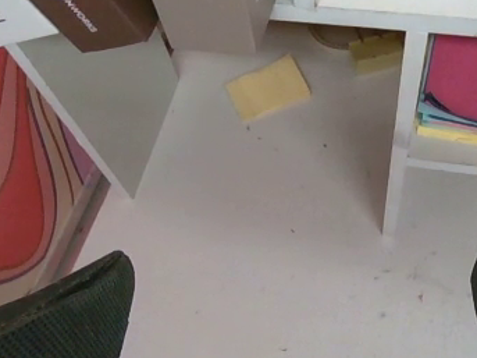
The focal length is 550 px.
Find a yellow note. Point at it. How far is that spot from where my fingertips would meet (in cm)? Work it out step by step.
Where the fingertips would meet: at (301, 264), depth ≈ 14.9 cm
Yellow note: at (271, 88), depth ≈ 55.8 cm
Forward = object depth - fingertip depth = 55.8 - 14.9 = 40.9 cm
Right of the fingertips ≈ -3.5 cm
Down from the fingertips ≈ -13.0 cm
Straight-line distance = sqrt(forward^2 + right^2 + down^2) = sqrt(40.9^2 + (-3.5)^2 + (-13.0)^2) = 43.1 cm
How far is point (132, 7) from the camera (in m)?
0.243
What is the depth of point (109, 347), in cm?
13.0
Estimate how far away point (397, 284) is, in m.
0.453
